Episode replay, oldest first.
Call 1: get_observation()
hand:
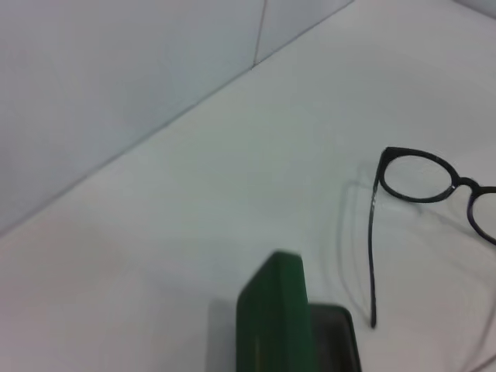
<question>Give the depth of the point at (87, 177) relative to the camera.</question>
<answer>38.0 cm.</answer>
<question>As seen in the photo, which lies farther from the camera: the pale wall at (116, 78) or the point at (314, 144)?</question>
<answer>That would be the point at (314, 144).</answer>
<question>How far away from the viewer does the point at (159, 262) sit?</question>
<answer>34.1 cm or so.</answer>
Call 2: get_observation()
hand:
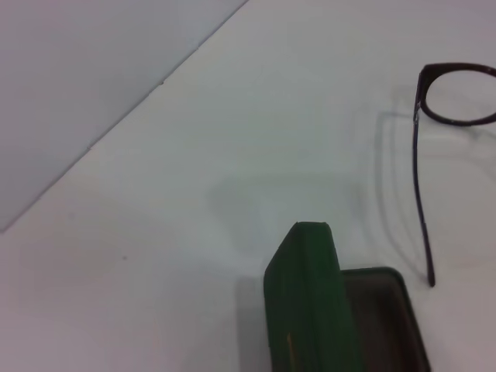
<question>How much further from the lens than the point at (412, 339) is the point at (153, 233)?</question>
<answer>Something like 4.3 cm.</answer>
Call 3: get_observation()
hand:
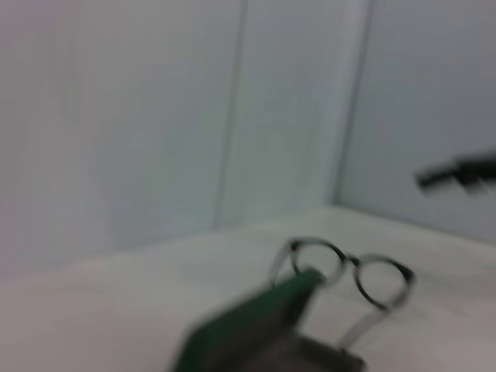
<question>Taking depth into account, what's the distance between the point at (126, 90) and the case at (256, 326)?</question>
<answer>That's roughly 33.5 cm.</answer>
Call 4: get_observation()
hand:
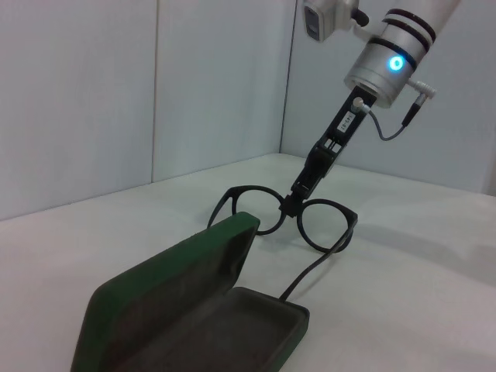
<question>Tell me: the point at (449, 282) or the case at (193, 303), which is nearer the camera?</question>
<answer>The nearer one is the case at (193, 303).</answer>
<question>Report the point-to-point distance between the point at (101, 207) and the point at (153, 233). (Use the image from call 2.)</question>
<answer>approx 4.1 cm</answer>
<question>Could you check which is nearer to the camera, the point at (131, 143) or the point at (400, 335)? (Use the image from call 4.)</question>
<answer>It looks like the point at (400, 335) is nearer.</answer>
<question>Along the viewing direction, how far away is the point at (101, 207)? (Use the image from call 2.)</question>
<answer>Estimated at 31.0 cm.</answer>
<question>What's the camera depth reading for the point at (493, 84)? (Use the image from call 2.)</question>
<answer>36.8 cm, roughly.</answer>
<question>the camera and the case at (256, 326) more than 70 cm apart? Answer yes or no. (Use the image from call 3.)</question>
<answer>No.</answer>
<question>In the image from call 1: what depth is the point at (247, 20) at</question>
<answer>Roughly 45.2 cm from the viewpoint.</answer>
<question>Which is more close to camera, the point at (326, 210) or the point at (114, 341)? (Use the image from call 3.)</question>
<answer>That would be the point at (114, 341).</answer>
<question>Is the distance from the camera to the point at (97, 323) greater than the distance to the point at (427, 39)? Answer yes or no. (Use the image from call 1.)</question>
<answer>No.</answer>
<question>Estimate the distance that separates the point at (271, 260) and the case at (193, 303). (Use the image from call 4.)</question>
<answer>~15.8 cm</answer>
